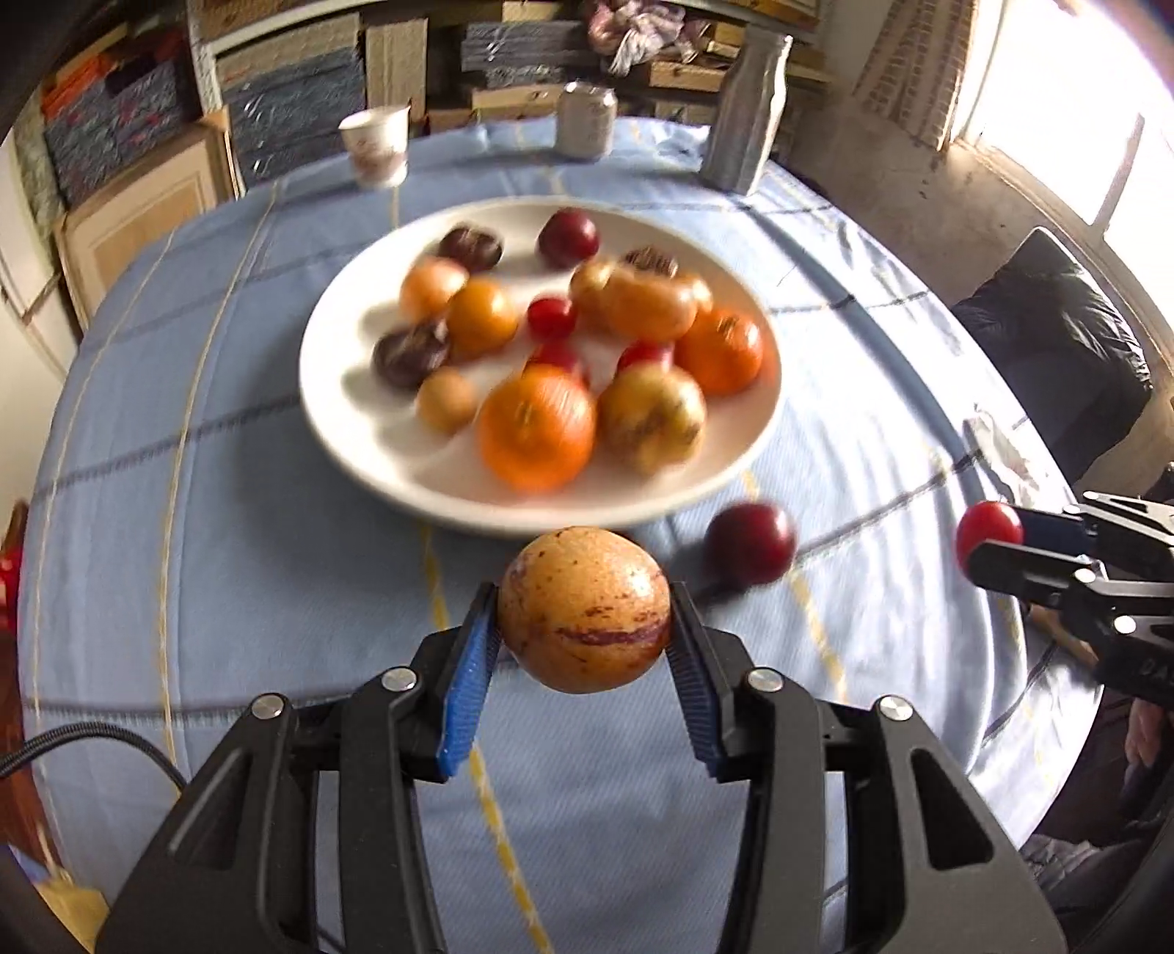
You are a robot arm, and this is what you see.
If the red cherry tomato at pixel (552, 316) gets picked up only if it is not farther from the camera than the tall silver bottle at pixel (756, 120), does the red cherry tomato at pixel (552, 316) get picked up? Return JSON.
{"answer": "yes"}
If an ultrasonic sensor beside the lens pinged both, which echo would return first: the tall silver bottle at pixel (756, 120) or the yellow speckled fruit at pixel (585, 597)? Return JSON.
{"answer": "the yellow speckled fruit"}
If the white plate at pixel (365, 422) were knocked straight sideways toward the closer of the photo's left and right edges, which edge would it head for, left or right? Return JSON.
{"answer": "left"}
Suppose the red cherry tomato at pixel (552, 316) gets towed away from the tall silver bottle at pixel (756, 120). Which side of the red cherry tomato at pixel (552, 316) is at the front, left or right? Return JSON.
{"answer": "left"}
